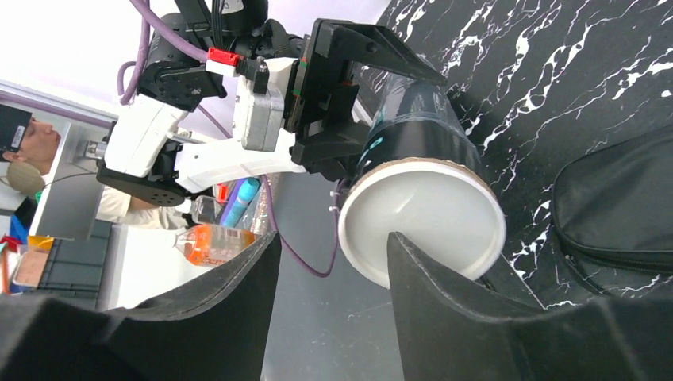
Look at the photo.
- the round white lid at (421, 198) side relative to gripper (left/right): right
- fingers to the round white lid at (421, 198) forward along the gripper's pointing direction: 0.6 centimeters
